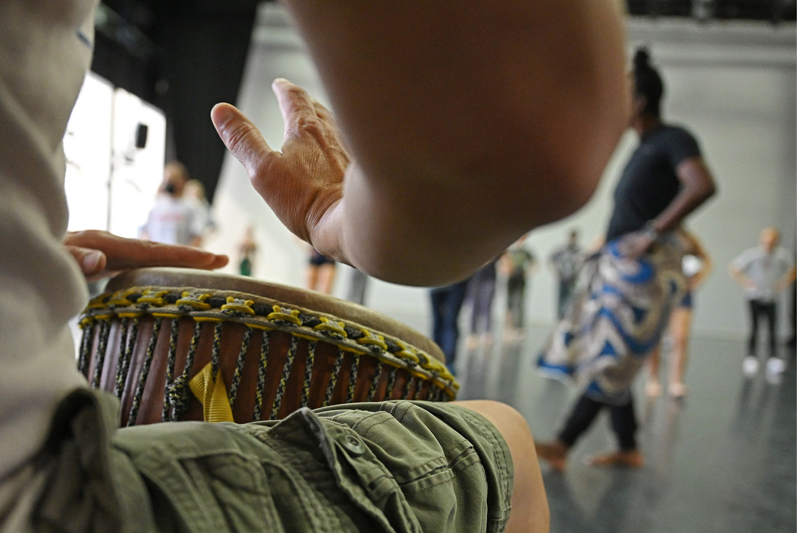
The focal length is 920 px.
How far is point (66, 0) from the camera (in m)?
0.594
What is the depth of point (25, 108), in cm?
58.8
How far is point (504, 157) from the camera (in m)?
0.575
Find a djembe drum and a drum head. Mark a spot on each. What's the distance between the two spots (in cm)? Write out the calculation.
Djembe drum: at (247, 348), depth ≈ 85.6 cm
Drum head: at (277, 296), depth ≈ 86.7 cm
Difference across the image ≈ 5.5 cm
Depth difference = 86.7 − 85.6 = 1.1 cm
Total distance = √(difference across the image² + depth difference²) = √(5.5² + 1.1²) = 5.6 cm
